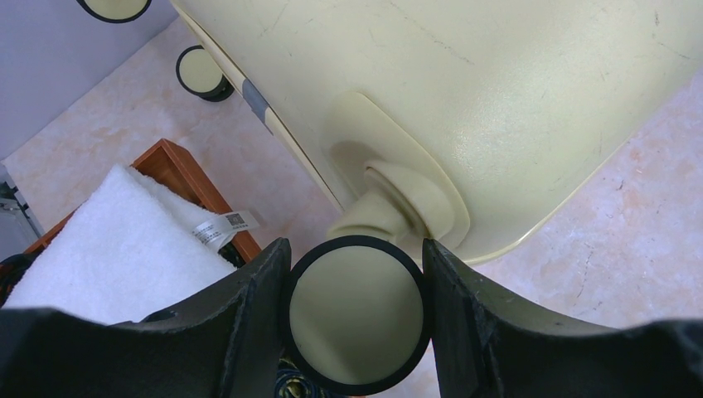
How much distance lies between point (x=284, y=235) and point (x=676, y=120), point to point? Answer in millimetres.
442 millimetres.
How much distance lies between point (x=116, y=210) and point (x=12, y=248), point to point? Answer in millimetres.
253 millimetres.
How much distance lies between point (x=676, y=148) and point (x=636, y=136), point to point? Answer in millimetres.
41 millimetres.
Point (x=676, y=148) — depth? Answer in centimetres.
37.4 centimetres.
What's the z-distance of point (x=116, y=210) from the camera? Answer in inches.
13.2 inches.
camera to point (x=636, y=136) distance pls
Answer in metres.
0.381 metres.
